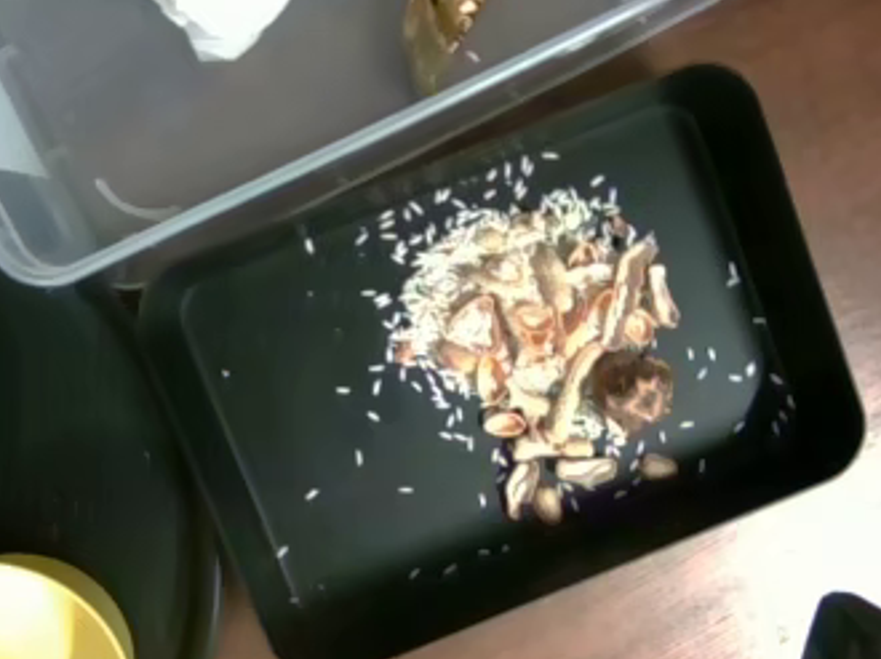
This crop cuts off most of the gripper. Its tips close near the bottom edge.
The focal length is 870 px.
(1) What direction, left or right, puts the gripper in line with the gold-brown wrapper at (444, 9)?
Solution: Right.
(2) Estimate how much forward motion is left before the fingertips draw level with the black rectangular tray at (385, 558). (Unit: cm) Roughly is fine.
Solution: 25 centimetres.
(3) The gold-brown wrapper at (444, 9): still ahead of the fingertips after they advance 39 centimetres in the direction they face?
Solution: No.
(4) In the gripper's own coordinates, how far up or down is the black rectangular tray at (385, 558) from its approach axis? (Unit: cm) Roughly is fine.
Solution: 19 centimetres down.
